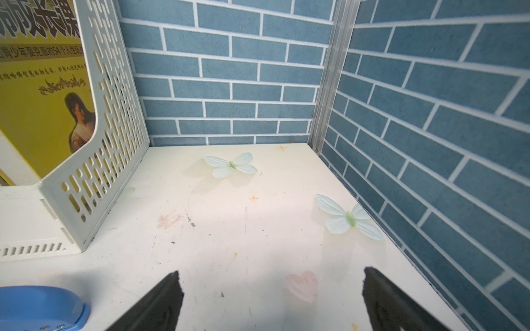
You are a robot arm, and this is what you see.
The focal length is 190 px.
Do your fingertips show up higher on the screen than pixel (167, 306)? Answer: yes
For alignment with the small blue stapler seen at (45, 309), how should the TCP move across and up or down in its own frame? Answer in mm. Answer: 166 mm to the left; 62 mm down
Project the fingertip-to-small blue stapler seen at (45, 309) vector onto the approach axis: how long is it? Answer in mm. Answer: 17 mm
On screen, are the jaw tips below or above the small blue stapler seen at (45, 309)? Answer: above
